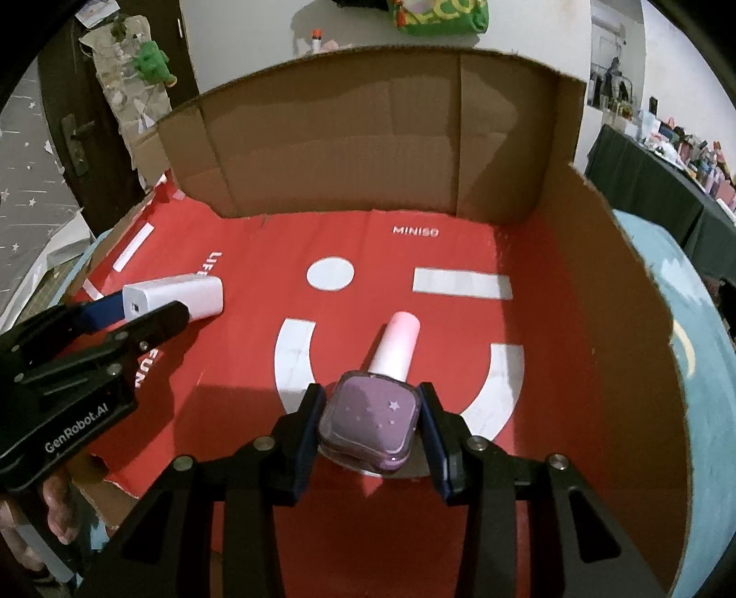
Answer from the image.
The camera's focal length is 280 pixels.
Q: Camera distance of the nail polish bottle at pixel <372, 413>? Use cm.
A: 9.5
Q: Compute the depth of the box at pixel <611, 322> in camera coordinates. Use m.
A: 0.089
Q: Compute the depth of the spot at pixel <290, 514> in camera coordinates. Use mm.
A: 99
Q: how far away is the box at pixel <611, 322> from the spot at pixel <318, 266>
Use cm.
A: 17.8
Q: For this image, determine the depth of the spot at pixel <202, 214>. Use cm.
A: 24.0
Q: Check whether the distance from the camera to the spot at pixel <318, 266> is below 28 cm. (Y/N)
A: Y
